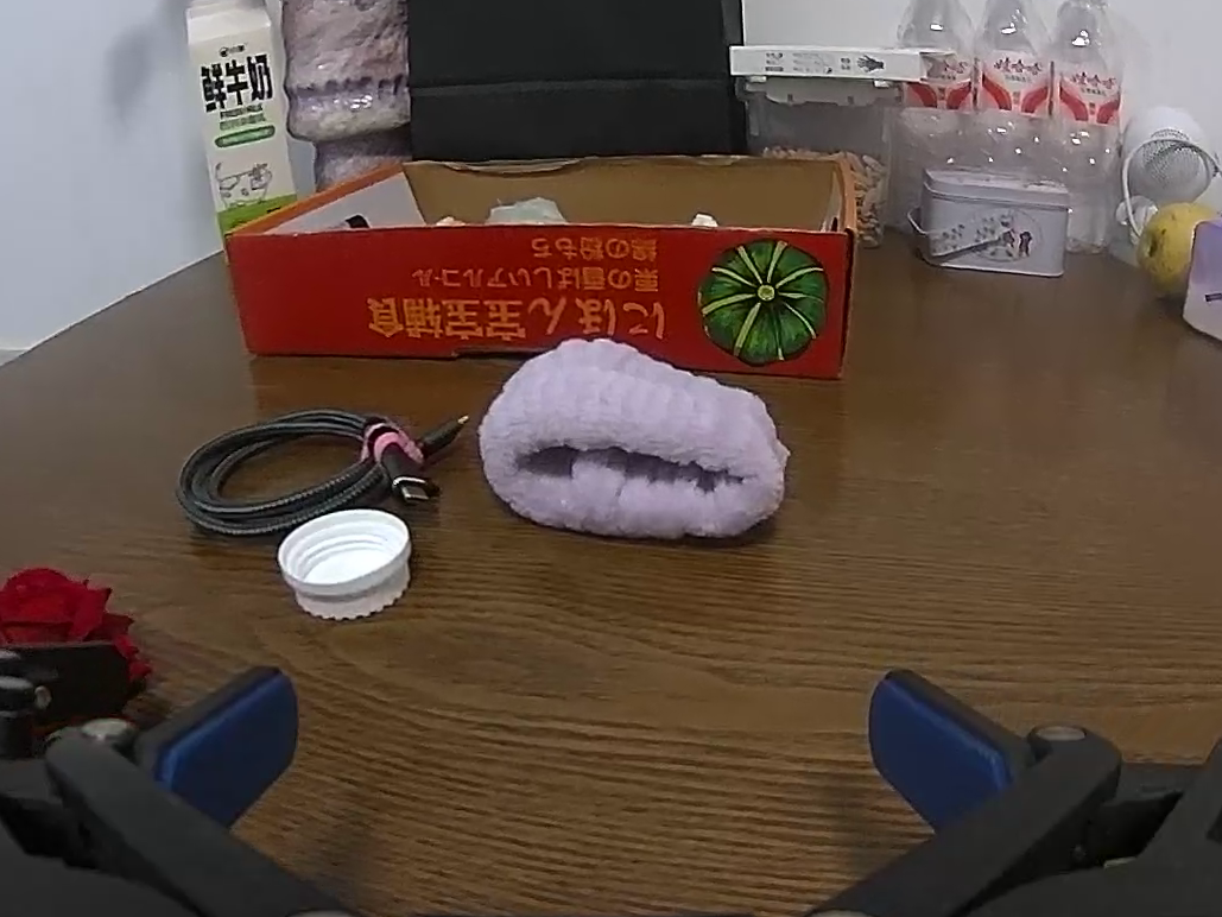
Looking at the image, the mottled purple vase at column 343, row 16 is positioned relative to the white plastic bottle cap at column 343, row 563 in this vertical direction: up.
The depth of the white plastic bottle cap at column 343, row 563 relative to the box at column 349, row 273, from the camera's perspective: closer.
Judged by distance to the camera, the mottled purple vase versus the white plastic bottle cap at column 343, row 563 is farther.
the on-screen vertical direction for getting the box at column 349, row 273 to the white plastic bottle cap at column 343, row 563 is down
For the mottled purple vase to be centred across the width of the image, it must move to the right.
